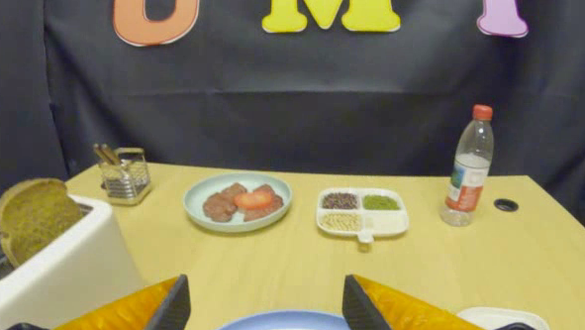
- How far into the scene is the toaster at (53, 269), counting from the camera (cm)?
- 17.8 cm
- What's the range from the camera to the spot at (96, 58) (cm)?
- 78.3 cm
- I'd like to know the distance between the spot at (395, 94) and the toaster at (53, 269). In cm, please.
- 79.0 cm
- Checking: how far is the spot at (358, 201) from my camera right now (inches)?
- 23.0 in
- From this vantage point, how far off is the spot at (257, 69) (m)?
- 0.781 m
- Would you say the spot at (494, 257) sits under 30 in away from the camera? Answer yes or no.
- yes
